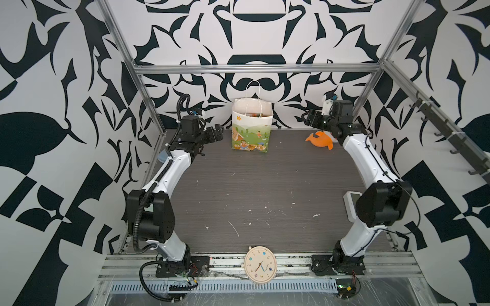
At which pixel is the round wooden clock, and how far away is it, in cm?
(259, 259), 75.0 cm
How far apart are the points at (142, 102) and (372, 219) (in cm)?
115.7
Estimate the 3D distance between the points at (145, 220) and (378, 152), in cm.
105.4
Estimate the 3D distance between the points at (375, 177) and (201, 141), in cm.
56.4
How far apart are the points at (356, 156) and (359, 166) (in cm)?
3.1
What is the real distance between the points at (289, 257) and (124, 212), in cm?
63.3
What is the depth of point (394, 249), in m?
0.816
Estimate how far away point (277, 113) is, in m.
1.191
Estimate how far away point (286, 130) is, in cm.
125.6
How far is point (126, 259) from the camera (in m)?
0.785
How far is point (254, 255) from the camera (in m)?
0.758
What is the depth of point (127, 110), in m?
0.931
